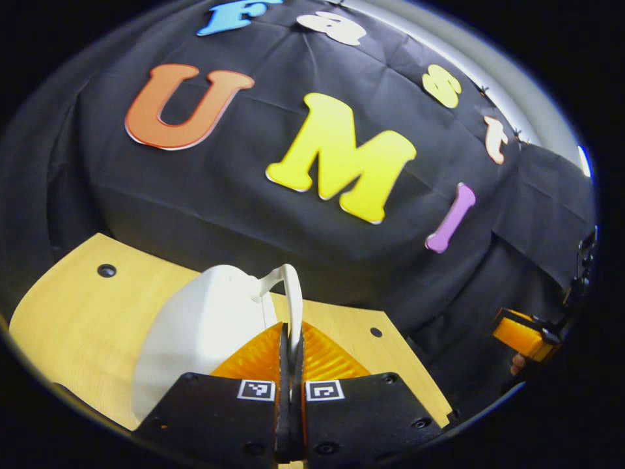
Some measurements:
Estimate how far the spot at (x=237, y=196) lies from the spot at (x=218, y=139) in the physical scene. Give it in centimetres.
16.4 centimetres
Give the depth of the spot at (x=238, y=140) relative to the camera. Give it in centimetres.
40.5 centimetres
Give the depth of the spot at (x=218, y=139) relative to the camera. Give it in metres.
0.389 metres
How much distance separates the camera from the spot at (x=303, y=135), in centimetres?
43.7 centimetres
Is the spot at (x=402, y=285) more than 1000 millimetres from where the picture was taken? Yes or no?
no
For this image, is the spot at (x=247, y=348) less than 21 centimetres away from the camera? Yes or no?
yes
